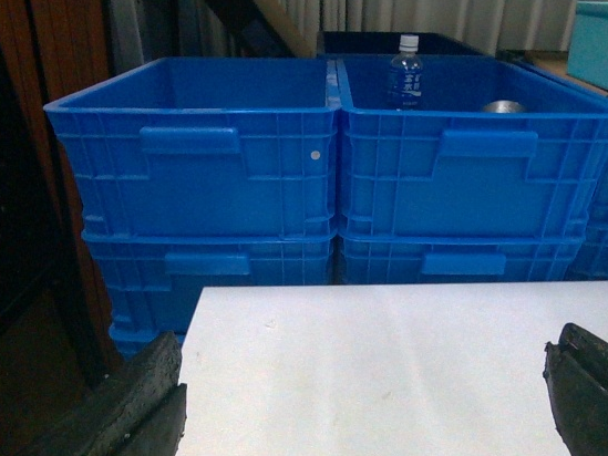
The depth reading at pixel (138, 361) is 4 inches.
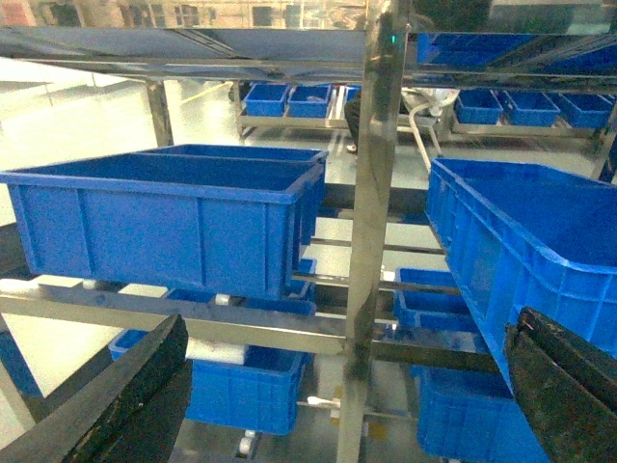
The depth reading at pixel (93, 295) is 24 inches.
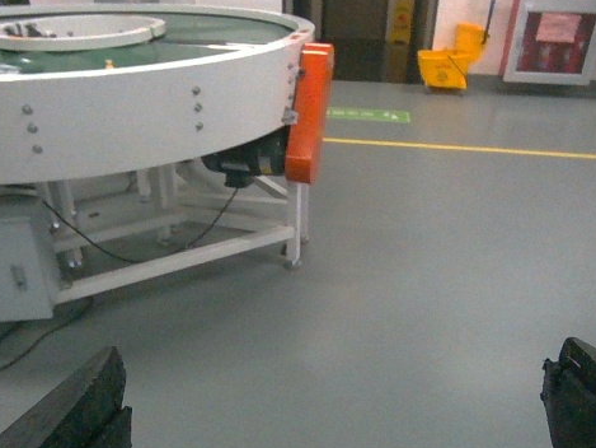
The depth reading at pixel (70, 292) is 60 inches.
